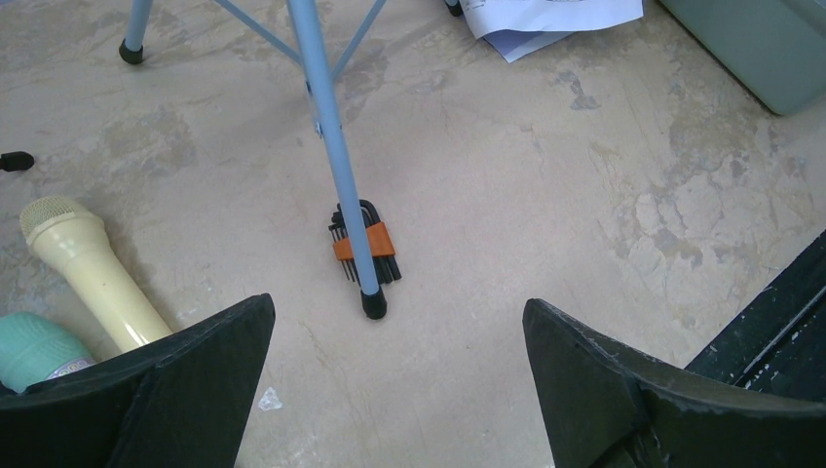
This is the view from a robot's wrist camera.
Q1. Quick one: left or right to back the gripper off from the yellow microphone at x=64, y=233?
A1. Right

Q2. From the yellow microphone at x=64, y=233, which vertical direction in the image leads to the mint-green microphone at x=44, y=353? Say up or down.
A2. Down

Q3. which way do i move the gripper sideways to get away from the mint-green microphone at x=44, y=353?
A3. Right

